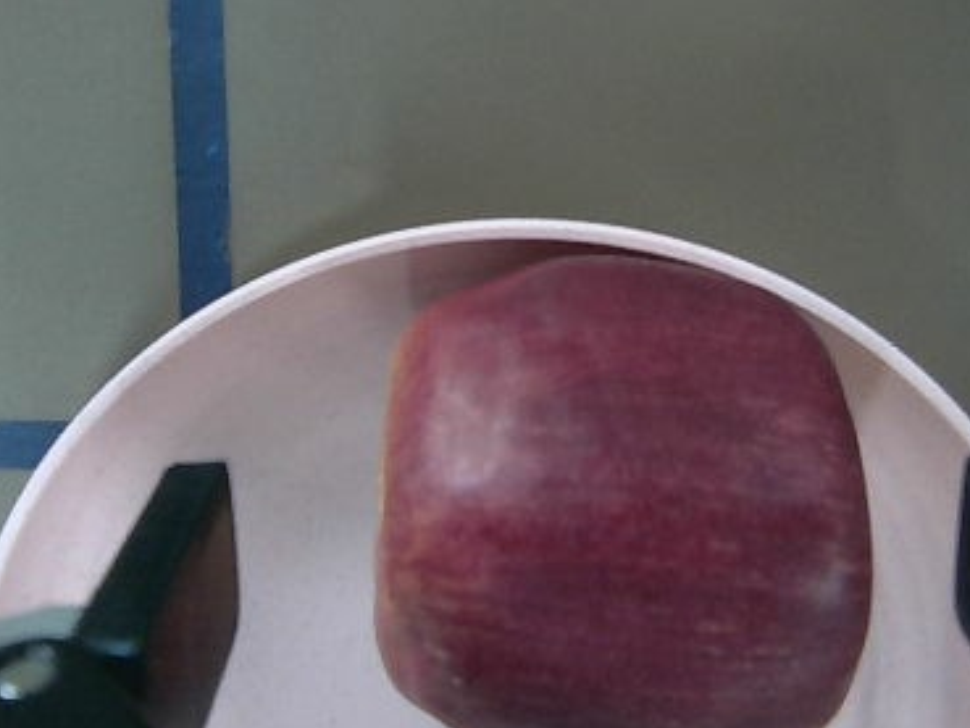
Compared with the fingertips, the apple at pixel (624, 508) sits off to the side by 0.004 metres right.
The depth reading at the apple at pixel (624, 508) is 0.154 metres.
